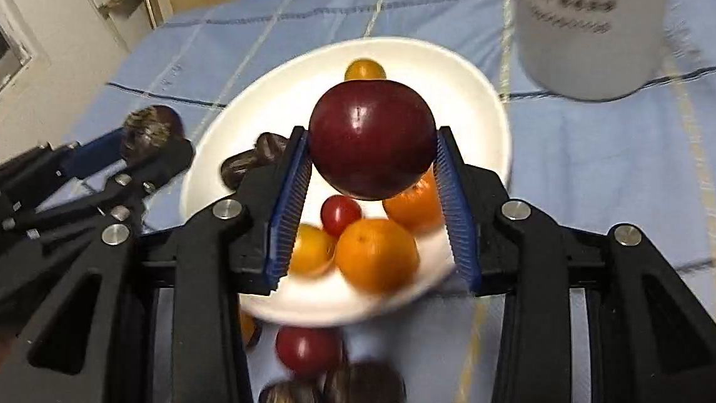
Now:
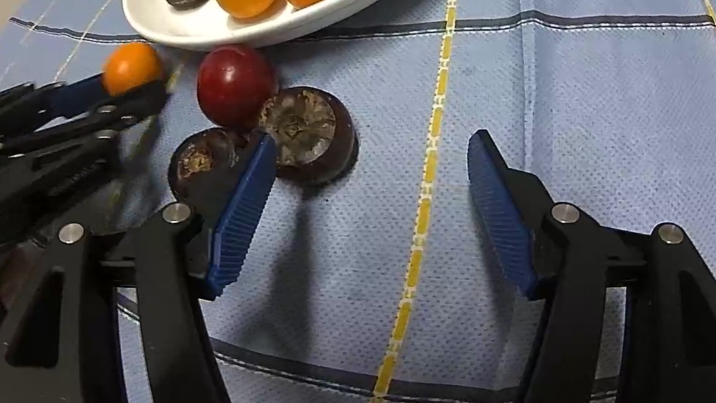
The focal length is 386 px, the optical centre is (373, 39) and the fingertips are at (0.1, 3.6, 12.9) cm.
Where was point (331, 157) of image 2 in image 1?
out of view
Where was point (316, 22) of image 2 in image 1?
[373, 310]
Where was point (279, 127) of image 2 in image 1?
[348, 402]
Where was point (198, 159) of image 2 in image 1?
out of view
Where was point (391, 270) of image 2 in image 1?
out of view
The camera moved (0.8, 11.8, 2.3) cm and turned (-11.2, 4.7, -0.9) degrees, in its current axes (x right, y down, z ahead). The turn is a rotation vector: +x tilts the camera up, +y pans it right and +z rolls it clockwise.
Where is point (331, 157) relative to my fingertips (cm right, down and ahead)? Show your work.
In image 1: out of view, so can't triangulate
Depth by eye: about 14.0 cm
Right of the camera = (x - centre x) * depth / focal length = (331 - 373) * 14.0 / 386 = -1.5 cm
Down from the camera = (y - centre y) * depth / focal length = (157 - 39) * 14.0 / 386 = 4.3 cm
From the fingertips = (right, down, depth) - fingertips = (-1.5, 4.3, 14.0) - (0.1, 3.6, 12.9) = (-1.6, 0.7, 1.1) cm
Would the fingertips close on that exact spot? maybe
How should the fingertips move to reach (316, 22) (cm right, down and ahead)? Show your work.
In image 1: (373, 310)
Lens distortion: too large to triangulate
Depth by eye: about 17.4 cm
Right of the camera = (x - centre x) * depth / focal length = (316 - 373) * 17.4 / 386 = -2.6 cm
Down from the camera = (y - centre y) * depth / focal length = (22 - 39) * 17.4 / 386 = -0.8 cm
From the fingertips = (right, down, depth) - fingertips = (-2.6, -0.8, 17.4) - (0.1, 3.6, 12.9) = (-2.7, -4.4, 4.5) cm
Would the fingertips close on that exact spot? no
